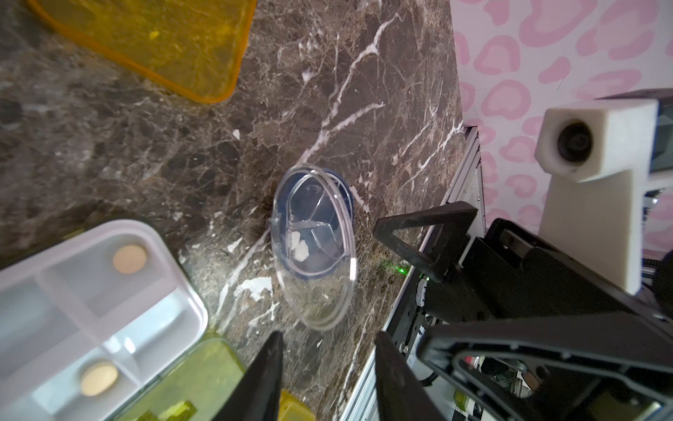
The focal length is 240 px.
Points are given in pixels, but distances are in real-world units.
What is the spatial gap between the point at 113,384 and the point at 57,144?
0.09 metres

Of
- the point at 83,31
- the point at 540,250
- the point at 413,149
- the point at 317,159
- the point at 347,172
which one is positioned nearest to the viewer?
the point at 83,31

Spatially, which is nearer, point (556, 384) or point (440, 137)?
point (556, 384)

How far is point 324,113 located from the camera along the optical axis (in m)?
0.18

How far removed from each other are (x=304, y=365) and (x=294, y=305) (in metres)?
0.07

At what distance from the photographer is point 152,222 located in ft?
0.36

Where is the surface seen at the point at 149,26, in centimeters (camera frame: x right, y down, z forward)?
(-7.7, -7.4, 10.1)

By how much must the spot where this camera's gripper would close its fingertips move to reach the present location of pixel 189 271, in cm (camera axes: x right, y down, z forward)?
(-7.4, -2.0, 2.9)

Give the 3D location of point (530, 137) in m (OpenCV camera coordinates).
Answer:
(0.381, -0.127, 0.442)

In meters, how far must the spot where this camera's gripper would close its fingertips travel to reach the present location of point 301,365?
0.12

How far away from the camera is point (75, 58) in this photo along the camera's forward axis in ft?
0.29

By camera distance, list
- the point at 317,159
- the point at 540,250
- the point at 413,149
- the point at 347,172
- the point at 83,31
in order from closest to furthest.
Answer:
1. the point at 83,31
2. the point at 540,250
3. the point at 317,159
4. the point at 347,172
5. the point at 413,149

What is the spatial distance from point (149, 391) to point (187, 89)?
140mm

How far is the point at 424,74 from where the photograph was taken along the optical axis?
29.2cm

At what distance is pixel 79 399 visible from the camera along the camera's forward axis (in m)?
0.09

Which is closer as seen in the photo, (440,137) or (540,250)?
(540,250)

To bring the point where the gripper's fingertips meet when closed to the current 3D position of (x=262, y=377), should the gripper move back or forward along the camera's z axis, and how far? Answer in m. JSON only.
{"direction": "back", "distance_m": 0.028}

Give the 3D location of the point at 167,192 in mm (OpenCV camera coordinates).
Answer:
(-78, -8, 114)

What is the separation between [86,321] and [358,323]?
21.5 centimetres

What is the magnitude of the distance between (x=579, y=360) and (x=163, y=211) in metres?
0.18

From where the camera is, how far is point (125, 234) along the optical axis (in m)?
0.09

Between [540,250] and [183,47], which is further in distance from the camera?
[540,250]

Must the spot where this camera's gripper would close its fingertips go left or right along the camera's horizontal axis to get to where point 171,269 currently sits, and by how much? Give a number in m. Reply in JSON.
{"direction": "left", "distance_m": 0.071}

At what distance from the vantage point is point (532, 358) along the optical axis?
0.284 ft

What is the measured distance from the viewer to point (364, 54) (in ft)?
0.68

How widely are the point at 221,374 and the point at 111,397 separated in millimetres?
57

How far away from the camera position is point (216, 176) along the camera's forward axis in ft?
0.42
